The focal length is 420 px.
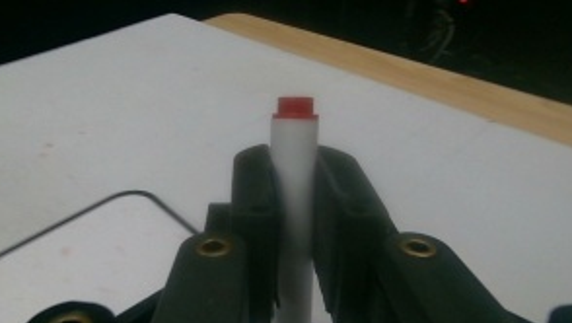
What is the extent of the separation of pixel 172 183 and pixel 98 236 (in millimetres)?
55

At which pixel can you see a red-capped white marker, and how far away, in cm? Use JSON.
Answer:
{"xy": [292, 230], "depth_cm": 9.5}

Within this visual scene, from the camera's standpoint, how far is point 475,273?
0.194 m

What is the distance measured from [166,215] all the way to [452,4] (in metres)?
1.805

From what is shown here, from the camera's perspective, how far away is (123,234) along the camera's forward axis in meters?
0.209

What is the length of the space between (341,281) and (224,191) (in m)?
0.170

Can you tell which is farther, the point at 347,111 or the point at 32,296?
the point at 347,111

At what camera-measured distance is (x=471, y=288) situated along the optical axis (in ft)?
0.203

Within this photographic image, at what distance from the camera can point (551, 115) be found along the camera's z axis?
1.133 ft

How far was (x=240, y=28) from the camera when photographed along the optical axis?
0.527 metres

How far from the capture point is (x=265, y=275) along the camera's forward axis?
78mm

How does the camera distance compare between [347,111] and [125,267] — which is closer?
[125,267]

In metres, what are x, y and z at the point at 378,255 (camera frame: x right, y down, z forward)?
(0.016, 0.016, 0.074)

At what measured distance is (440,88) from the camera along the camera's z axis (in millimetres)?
385

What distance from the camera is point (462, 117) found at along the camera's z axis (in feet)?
1.006

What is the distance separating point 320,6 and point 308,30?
80 millimetres

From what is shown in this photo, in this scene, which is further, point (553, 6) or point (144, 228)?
point (553, 6)

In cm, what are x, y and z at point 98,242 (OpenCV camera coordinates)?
(-9.4, 4.0, 20.5)
